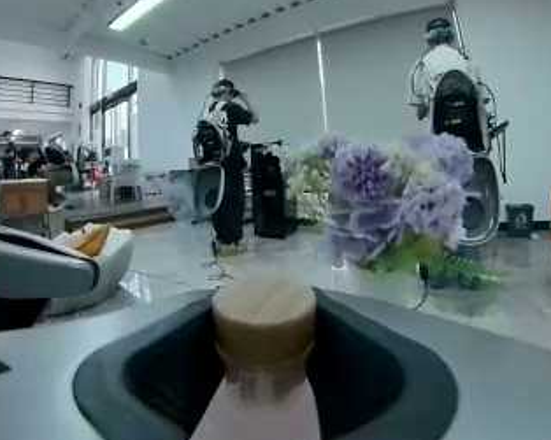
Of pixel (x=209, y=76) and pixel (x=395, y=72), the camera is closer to pixel (x=395, y=72).
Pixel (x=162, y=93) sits 15 feet from the camera.
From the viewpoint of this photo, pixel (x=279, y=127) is 12 feet away.
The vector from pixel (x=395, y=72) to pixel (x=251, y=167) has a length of 7 feet.
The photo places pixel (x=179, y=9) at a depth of 9 feet.
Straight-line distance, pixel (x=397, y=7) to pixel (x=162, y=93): 14 feet.
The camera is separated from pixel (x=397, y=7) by 8 feet.
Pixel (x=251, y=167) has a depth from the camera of 10 feet.
